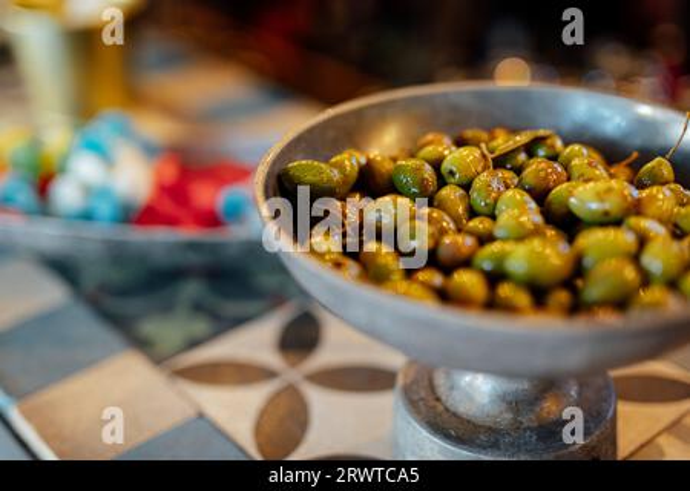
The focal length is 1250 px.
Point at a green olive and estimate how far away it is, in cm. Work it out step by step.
Position in the image: (540, 263)
Endpoints: (505, 263), (574, 263)
Size in pixels = 574 - 505 = 69 px
Real size ≈ 2.4 cm
Distance = focal length × real size / size in pixels = 1250 × 2.4 / 69 = 43.5 cm
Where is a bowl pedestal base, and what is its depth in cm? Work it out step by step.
Position in the image: (502, 416)
Endpoints: (396, 413), (615, 421)
Size in pixels = √((615 - 396)² + (421 - 413)²) = 219 px
Real size ≈ 8.4 cm
Distance = focal length × real size / size in pixels = 1250 × 8.4 / 219 = 47.9 cm
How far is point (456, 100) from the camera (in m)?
0.53
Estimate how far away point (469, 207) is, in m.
0.47
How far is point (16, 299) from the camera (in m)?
0.62
